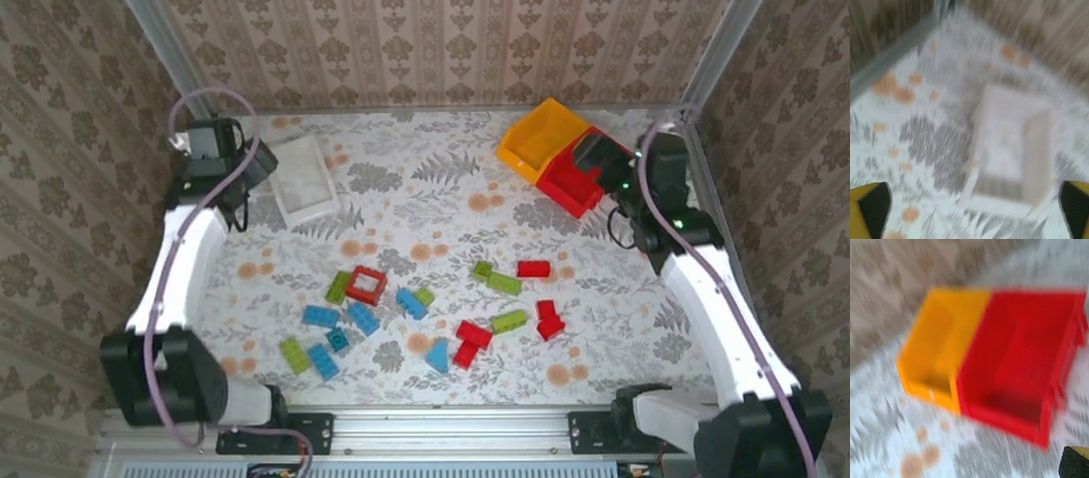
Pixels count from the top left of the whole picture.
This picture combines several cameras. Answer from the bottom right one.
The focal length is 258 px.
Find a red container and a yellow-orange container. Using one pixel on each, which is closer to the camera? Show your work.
Red container: at (1022, 355), depth ≈ 37.9 cm
Yellow-orange container: at (933, 353), depth ≈ 46.0 cm
Depths: 37.9 < 46.0
Closer: red container
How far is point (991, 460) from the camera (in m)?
0.344
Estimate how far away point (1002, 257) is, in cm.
48.7
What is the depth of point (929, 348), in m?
0.452
